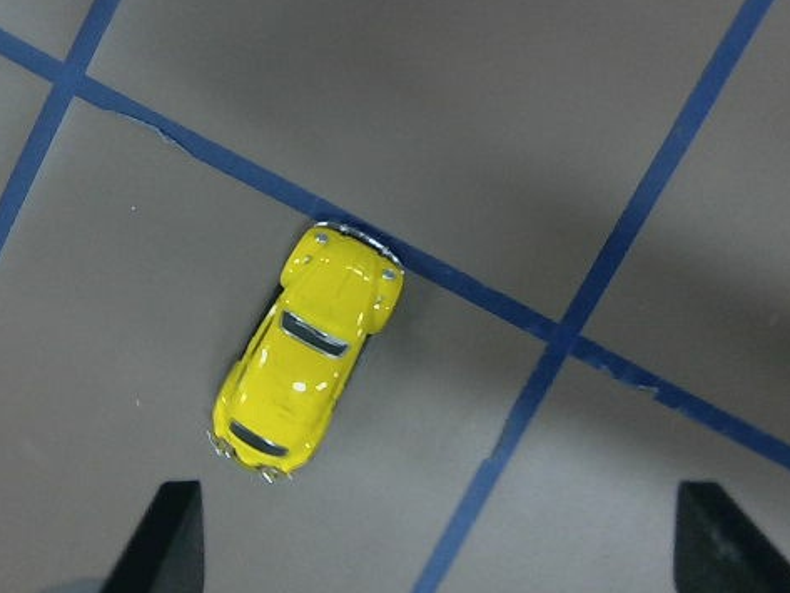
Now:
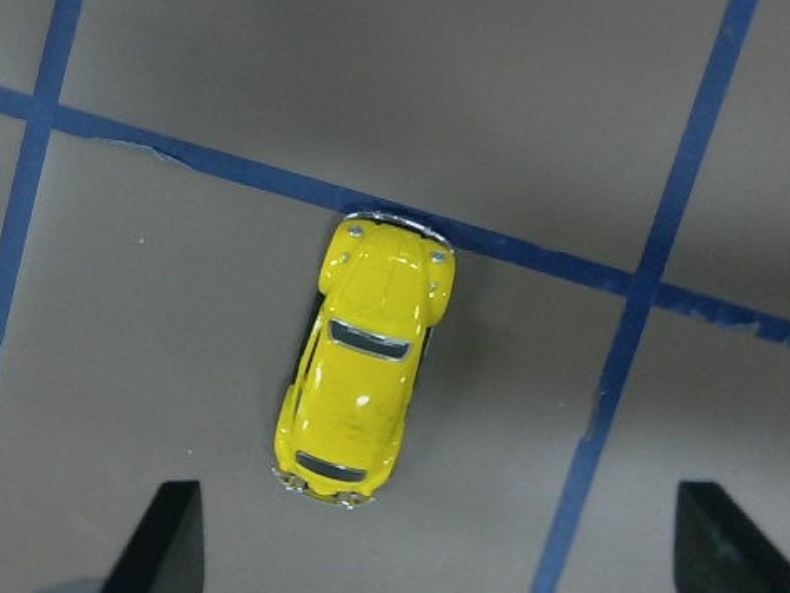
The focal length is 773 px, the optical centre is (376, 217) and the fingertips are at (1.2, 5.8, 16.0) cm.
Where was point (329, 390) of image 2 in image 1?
[271, 371]
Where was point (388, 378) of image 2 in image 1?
[323, 371]
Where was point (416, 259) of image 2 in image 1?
[369, 273]
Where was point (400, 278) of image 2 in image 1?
[351, 286]
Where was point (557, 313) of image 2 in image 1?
[484, 344]
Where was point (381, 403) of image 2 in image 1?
[313, 392]
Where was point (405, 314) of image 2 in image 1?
[349, 319]
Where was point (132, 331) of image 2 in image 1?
[109, 286]
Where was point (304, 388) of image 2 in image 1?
[249, 366]
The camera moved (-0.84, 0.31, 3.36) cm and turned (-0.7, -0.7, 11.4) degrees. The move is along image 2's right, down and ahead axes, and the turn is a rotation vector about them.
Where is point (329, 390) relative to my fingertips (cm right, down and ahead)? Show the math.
Match in image 1: (271, 371)
Lens distortion: small
Corrected for the turn = (271, 371) rotated by (0.7, 0.7, -11.4) degrees = (312, 378)
Disparity in x = 312 - 329 = -17 px
Pixels from centre = 312 - 376 = -64 px
Depth = (focal length · move right - pixels from centre · move ahead) / disparity = (773 · (-0.84) - (-64) · 3.36) / (-17) = (-649.32 - (-215.04)) / (-17) = -434.28 / (-17) = 25.5 cm
Right of the camera = (x - centre x) · depth / focal length = (329 - 376) · 25.5 / 773 = -1.6 cm
Down from the camera = (y - centre y) · depth / focal length = (390 - 217) · 25.5 / 773 = 5.7 cm
Offset = (right, down, depth) - fingertips = (-1.6, 5.7, 25.5) - (1.2, 5.8, 16.0) = (-2.8, -0.1, 9.5) cm
If I closed now, would that point be between the fingertips? no
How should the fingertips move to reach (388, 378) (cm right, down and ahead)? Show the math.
Match in image 1: (323, 371)
Lens distortion: small
Corrected for the turn = (323, 371) rotated by (0.7, 0.7, -11.4) degrees = (363, 368)
Disparity in x = 363 - 388 = -25 px
Pixels from centre = 363 - 376 = -13 px
Depth = (focal length · move right - pixels from centre · move ahead) / disparity = (773 · (-0.84) - (-13) · 3.36) / (-25) = (-649.32 - (-43.68)) / (-25) = -605.64 / (-25) = 24.2 cm
Right of the camera = (x - centre x) · depth / focal length = (388 - 376) · 24.2 / 773 = 0.4 cm
Down from the camera = (y - centre y) · depth / focal length = (378 - 217) · 24.2 / 773 = 5.0 cm
Offset = (right, down, depth) - fingertips = (0.4, 5.0, 24.2) - (1.2, 5.8, 16.0) = (-0.8, -0.8, 8.2) cm
If I closed now, would that point be between the fingertips? no
